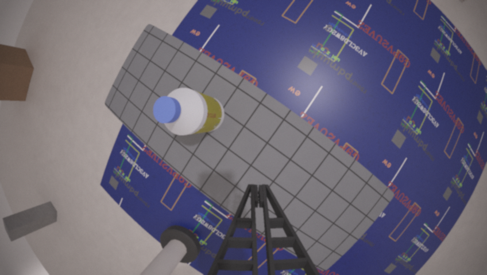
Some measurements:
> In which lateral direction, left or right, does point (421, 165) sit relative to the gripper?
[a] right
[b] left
a
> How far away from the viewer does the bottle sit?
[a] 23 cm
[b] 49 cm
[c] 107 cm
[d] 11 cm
a
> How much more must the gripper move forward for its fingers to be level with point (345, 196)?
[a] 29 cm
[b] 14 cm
b
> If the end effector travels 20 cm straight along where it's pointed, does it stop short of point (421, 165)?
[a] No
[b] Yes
a
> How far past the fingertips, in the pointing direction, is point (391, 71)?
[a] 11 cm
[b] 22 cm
b
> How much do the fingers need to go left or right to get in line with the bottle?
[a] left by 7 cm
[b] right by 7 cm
a
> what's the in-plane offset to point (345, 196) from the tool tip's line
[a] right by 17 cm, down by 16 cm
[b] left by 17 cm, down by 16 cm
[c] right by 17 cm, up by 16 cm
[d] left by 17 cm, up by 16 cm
a
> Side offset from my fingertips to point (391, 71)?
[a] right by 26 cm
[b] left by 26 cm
a
